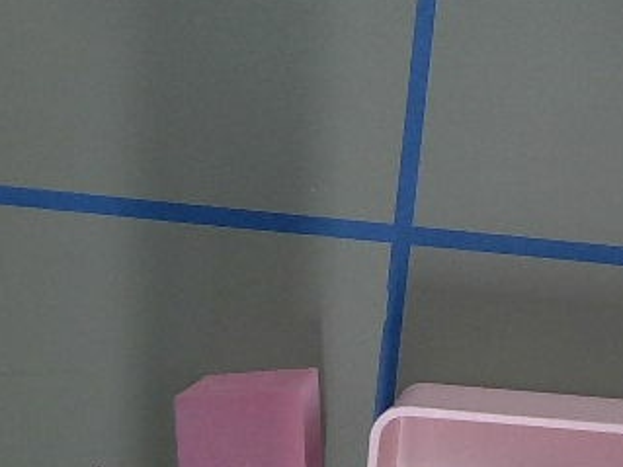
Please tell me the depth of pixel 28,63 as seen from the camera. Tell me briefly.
It's 19.7 inches away.
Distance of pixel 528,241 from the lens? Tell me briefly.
Somewhere near 18.6 inches.
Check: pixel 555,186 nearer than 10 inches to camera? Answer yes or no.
No.
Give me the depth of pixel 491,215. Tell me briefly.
Somewhere near 18.6 inches.
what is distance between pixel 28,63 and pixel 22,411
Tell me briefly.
Around 7.3 inches.
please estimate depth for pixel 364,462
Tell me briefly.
The camera is 19.2 inches from pixel 364,462.
